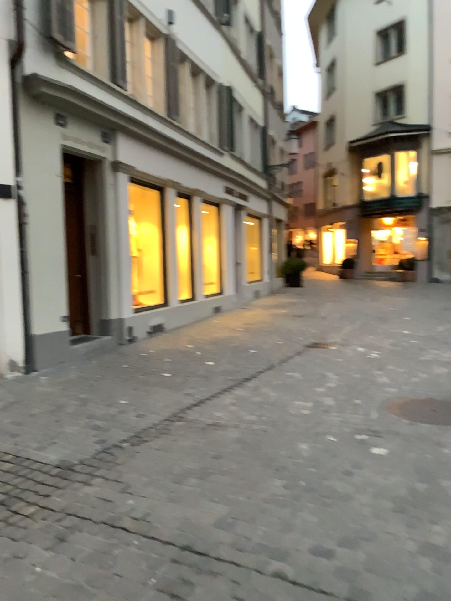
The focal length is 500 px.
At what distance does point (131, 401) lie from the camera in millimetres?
4559

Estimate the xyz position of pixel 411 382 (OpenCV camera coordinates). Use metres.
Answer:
(1.76, 0.84, 4.69)

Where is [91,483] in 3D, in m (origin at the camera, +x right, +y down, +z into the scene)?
(-0.78, 1.11, 2.91)

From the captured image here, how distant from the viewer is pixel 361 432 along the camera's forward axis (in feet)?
11.6

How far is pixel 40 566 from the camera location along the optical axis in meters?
2.12

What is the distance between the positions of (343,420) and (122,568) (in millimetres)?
2180

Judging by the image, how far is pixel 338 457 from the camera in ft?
10.2

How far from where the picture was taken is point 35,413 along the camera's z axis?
14.0 feet

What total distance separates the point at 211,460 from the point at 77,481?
0.82 m

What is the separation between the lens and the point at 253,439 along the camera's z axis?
349 cm

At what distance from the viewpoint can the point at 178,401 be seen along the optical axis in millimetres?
4535

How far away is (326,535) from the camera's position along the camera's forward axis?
2277 millimetres

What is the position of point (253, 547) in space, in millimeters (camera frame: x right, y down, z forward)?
(130, 1127, 2207)

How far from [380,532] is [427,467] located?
2.75 ft

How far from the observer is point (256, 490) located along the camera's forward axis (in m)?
2.71
